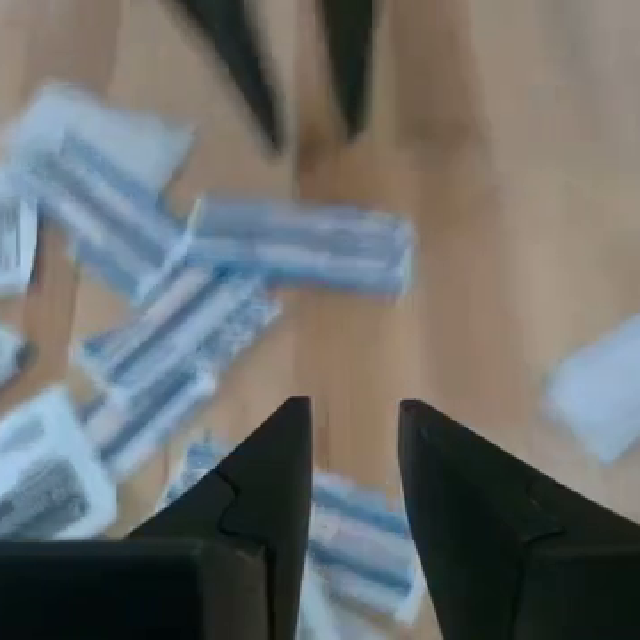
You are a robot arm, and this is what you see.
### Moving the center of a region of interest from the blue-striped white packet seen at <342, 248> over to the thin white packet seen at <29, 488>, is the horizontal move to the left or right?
left

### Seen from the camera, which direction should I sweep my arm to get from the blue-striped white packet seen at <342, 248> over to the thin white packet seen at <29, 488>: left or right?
left

